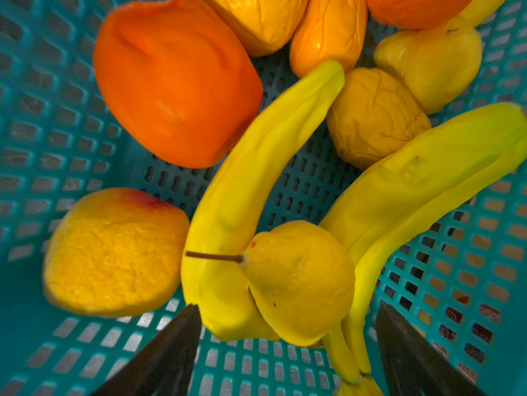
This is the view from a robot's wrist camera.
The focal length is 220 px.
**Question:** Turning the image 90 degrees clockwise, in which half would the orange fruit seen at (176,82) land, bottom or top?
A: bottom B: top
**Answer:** B

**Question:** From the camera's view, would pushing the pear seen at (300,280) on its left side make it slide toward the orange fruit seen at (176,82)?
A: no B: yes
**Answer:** A

